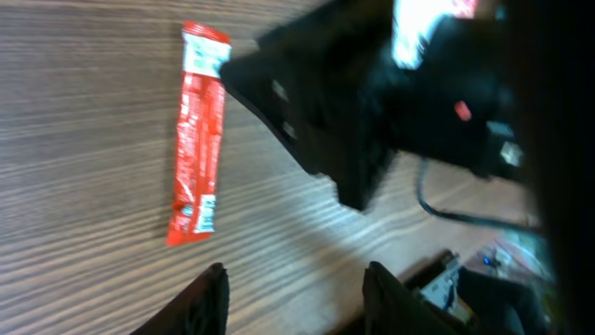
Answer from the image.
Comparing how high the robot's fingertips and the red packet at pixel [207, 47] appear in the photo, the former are lower.
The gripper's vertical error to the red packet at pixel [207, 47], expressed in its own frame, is 5.6 centimetres up.
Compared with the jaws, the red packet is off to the left.
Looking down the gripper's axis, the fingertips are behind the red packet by 14.6 centimetres.
